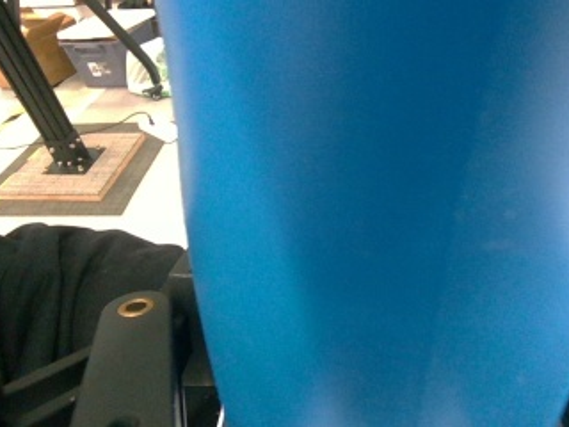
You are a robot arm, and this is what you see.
Give the depth of point (57, 399) relative to the camera. In centimeters, please. Return JSON.
Answer: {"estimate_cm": 7.4}
Give the depth of point (32, 264) relative to the camera. In centimeters, please. Return JSON.
Answer: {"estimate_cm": 32.4}
Give the depth of point (91, 180) relative to the camera. In centimeters, please. Return JSON.
Answer: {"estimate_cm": 153.0}
Give the depth of point (128, 265) relative to the camera. In centimeters, please. Return JSON.
Answer: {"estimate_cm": 33.7}
